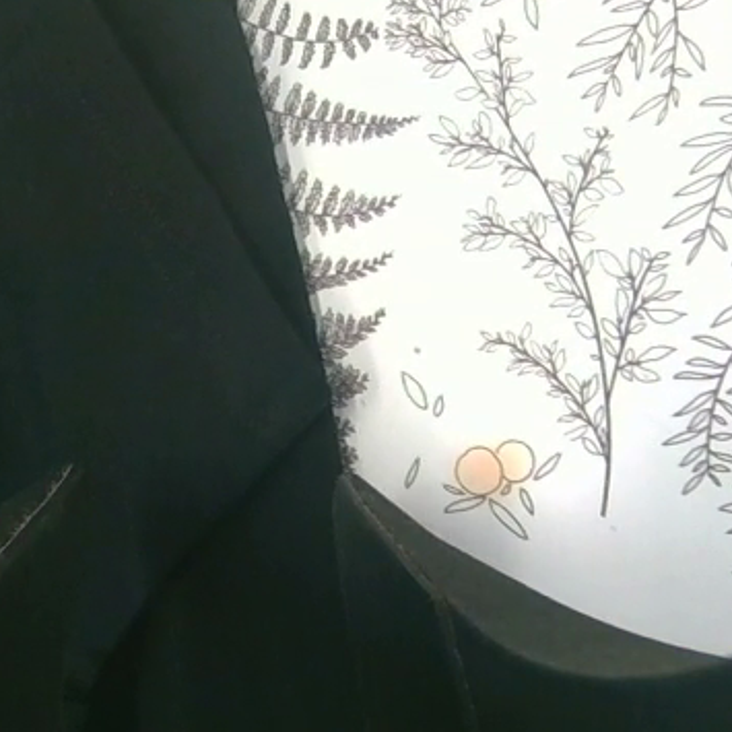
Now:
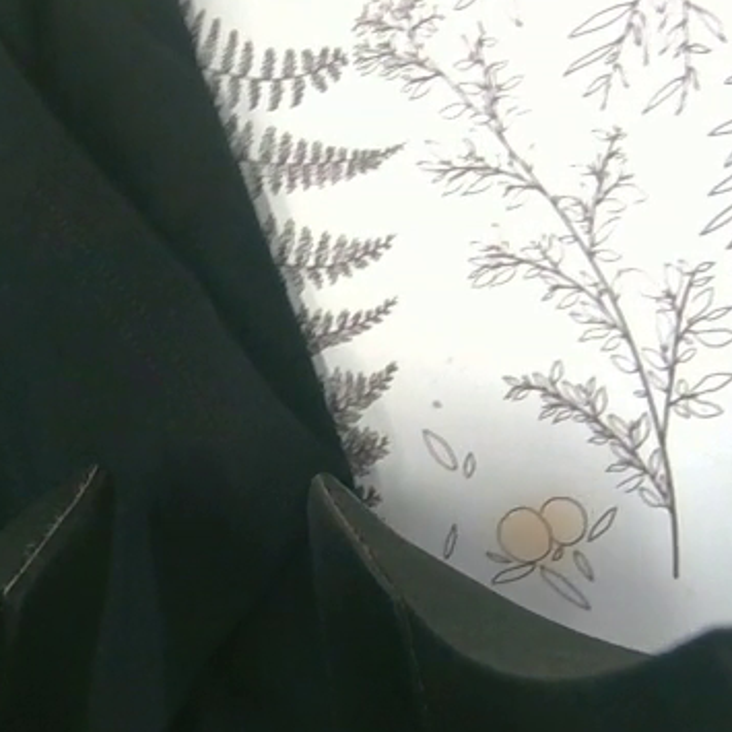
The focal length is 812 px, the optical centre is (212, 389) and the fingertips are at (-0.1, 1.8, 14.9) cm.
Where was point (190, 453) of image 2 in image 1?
[191, 364]
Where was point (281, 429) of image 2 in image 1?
[283, 352]
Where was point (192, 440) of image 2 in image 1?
[195, 352]
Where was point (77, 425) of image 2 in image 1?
[81, 328]
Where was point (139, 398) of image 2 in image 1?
[148, 309]
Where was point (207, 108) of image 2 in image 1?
[243, 55]
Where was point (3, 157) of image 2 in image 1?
[43, 66]
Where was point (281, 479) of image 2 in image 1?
[274, 401]
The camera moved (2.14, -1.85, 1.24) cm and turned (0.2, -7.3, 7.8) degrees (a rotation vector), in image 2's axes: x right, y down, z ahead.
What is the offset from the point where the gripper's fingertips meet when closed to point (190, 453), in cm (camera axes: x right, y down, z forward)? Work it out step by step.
Same point in image 1: (191, 364)
Lens distortion: small
Without the rotation = (191, 364) rotated by (-0.2, 7.3, -7.8) degrees = (291, 363)
Parallax in x = 291 - 190 = 101 px
Pixels from centre = 291 - 212 = 79 px
Depth = (focal length * move right - pixels from centre * move ahead) / parallax = (812 * 2.14 - 79 * 1.24) / 101 = (1737.68 - 97.96) / 101 = 1639.72 / 101 = 16.2 cm
Right of the camera = (x - centre x) * depth / focal length = (190 - 212) * 16.2 / 812 = -0.4 cm
Down from the camera = (y - centre y) * depth / focal length = (453 - 389) * 16.2 / 812 = 1.3 cm
From the fingertips = (right, down, depth) - fingertips = (-0.4, 1.3, 16.2) - (-0.1, 1.8, 14.9) = (-0.3, -0.5, 1.3) cm
Is that point where the fingertips would close? maybe
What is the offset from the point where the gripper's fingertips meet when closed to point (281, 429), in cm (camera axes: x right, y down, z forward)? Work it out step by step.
Same point in image 1: (283, 352)
Lens distortion: small
Without the rotation = (283, 352) rotated by (-0.2, 7.3, -7.8) degrees = (383, 338)
Parallax in x = 383 - 281 = 102 px
Pixels from centre = 383 - 212 = 171 px
Depth = (focal length * move right - pixels from centre * move ahead) / parallax = (812 * 2.14 - 171 * 1.24) / 102 = (1737.68 - 212.04) / 102 = 1525.64 / 102 = 15.0 cm
Right of the camera = (x - centre x) * depth / focal length = (281 - 212) * 15.0 / 812 = 1.3 cm
Down from the camera = (y - centre y) * depth / focal length = (429 - 389) * 15.0 / 812 = 0.7 cm
From the fingertips = (right, down, depth) - fingertips = (1.3, 0.7, 15.0) - (-0.1, 1.8, 14.9) = (1.4, -1.1, 0.1) cm
Is that point where the fingertips would close? maybe
